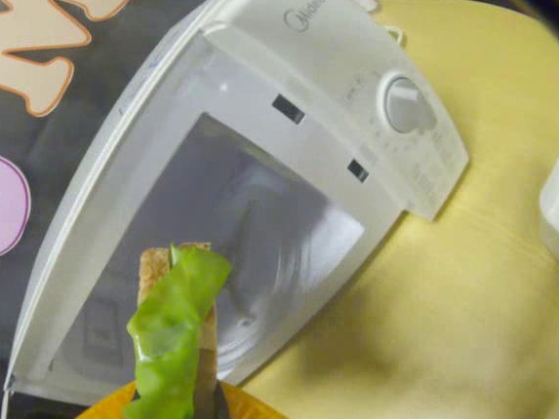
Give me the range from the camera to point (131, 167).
145 mm
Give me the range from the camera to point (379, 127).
187 mm
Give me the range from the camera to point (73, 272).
149 mm
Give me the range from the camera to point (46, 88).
360 mm
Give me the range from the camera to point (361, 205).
253 mm
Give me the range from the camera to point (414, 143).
206 mm
